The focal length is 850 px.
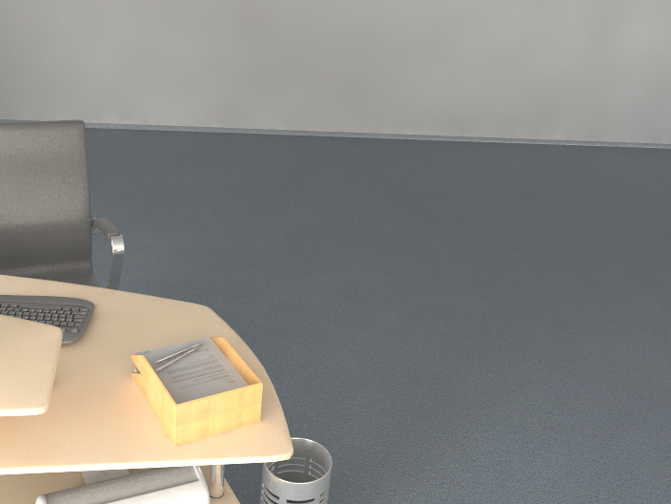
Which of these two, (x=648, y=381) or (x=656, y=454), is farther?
(x=648, y=381)

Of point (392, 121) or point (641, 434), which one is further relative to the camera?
point (392, 121)

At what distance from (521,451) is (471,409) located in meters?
0.29

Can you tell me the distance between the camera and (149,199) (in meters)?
5.10

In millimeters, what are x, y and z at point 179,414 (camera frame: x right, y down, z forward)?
(-362, 377, 1987)

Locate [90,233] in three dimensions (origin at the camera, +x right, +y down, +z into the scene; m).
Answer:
(-0.92, -0.07, 3.16)

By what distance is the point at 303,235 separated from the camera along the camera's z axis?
487cm

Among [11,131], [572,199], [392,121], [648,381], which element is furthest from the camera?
[392,121]

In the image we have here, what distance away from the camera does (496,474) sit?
3.16 m

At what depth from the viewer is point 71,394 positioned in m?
2.16

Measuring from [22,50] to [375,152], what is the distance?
2.61 metres

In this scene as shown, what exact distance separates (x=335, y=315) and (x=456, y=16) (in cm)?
318

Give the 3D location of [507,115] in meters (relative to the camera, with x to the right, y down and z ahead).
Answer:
(1.39, -1.09, 6.76)

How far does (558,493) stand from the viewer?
311 cm

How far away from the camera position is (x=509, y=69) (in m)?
6.58

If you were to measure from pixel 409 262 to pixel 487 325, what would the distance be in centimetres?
71

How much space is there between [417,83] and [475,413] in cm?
359

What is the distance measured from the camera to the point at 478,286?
4502 millimetres

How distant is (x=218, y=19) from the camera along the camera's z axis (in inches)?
236

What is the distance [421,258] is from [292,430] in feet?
5.70

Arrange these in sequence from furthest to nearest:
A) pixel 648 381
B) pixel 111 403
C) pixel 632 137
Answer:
pixel 632 137
pixel 648 381
pixel 111 403

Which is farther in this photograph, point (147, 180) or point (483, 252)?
point (147, 180)

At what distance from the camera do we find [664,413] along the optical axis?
3617mm
